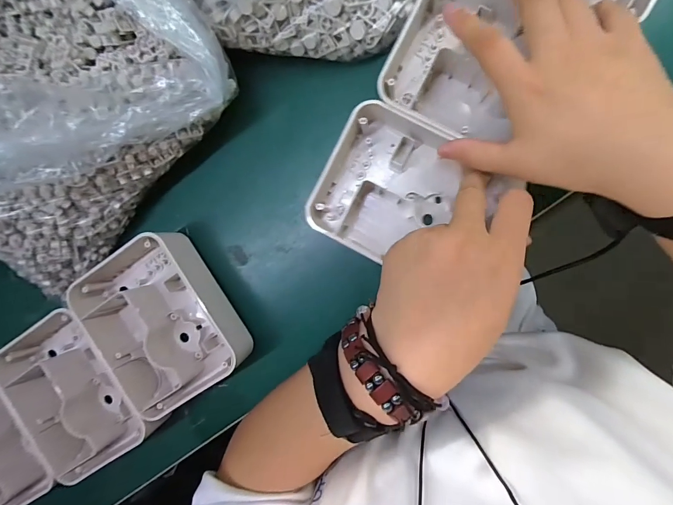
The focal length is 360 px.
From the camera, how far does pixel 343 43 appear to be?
25.8 cm

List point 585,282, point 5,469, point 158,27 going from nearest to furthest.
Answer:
point 158,27
point 5,469
point 585,282

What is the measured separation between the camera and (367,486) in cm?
21.5

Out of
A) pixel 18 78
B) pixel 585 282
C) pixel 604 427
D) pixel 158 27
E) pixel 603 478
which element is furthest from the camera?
pixel 585 282

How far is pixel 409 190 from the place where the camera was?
10.96 inches

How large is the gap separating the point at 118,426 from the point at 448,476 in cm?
28.4

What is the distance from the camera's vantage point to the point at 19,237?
0.880 ft

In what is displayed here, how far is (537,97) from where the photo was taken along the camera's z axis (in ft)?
0.615

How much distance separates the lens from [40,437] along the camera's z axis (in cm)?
30.4

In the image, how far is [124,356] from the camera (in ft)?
0.971

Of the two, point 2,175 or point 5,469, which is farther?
point 5,469

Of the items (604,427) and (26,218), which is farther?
(26,218)

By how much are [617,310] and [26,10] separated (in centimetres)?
60.5

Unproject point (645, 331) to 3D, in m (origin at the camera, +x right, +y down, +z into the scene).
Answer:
(0.337, 0.086, 0.382)

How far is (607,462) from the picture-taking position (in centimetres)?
17.1

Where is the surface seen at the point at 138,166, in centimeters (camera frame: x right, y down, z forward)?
(-14.4, -6.3, 26.6)

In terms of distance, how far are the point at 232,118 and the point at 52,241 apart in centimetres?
16.7

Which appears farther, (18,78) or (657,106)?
(18,78)

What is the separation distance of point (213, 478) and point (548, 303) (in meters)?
0.413

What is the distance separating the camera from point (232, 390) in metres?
0.325

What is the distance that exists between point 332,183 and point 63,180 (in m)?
0.189

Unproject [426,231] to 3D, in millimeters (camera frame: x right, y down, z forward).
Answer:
(52, -12, 205)

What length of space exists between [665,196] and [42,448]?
0.462 m
